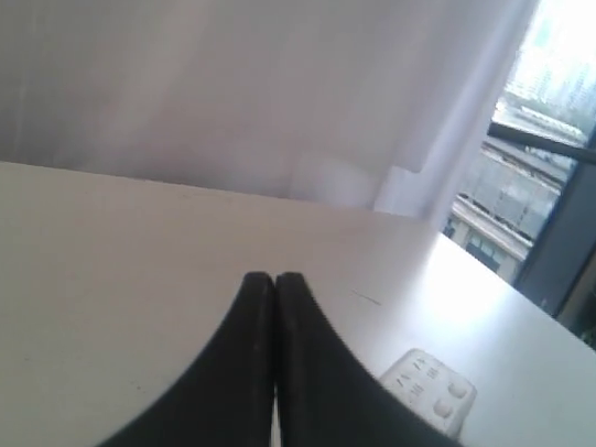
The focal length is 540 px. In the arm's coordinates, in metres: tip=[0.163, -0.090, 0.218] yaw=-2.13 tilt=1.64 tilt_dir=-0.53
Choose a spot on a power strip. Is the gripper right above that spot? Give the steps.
Power strip: at (429, 391)
Where the gripper would land: below the picture
Error right in the picture ≈ 0.200 m
Error up in the picture ≈ 0.269 m
Picture right, in the arm's axes = (cos(yaw), sin(yaw)) = (cos(-2.13), sin(-2.13)) = (-0.531, -0.848)
Picture up, in the arm's axes = (-sin(yaw), cos(yaw)) = (0.848, -0.531)
Move = error right × picture right + error up × picture up = 0.200 × (-0.531, -0.848) + 0.269 × (0.848, -0.531) = (0.122, -0.312) m
Goal = tip + move = (0.163, -0.090) + (0.122, -0.312) = (0.285, -0.402) m
Distance to move = √(0.122² + (-0.312)²) = 0.335 m
Lined up (within 0.02 m)? 0.335 ≥ 0.02, so no
